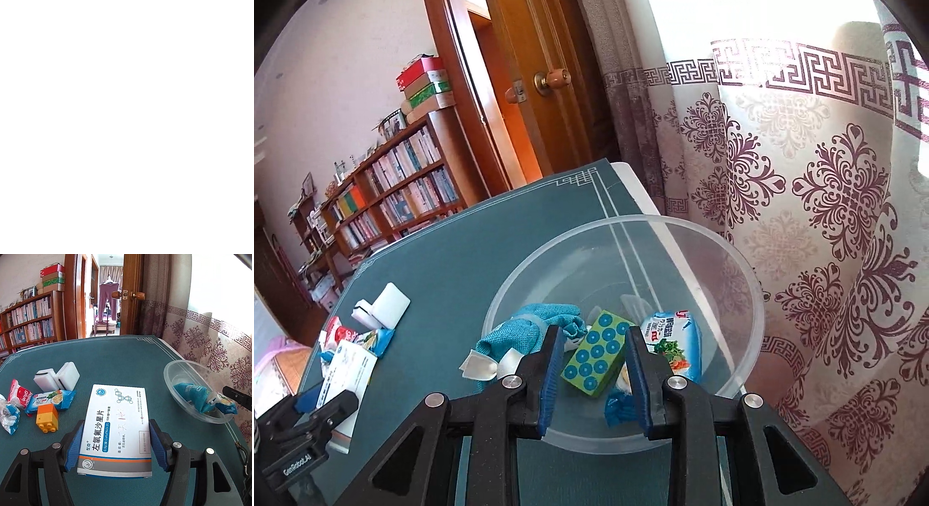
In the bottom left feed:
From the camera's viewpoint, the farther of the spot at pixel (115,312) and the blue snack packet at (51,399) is the spot at pixel (115,312).
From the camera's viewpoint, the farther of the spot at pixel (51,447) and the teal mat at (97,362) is the teal mat at (97,362).
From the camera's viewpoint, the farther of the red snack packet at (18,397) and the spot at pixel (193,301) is the spot at pixel (193,301).
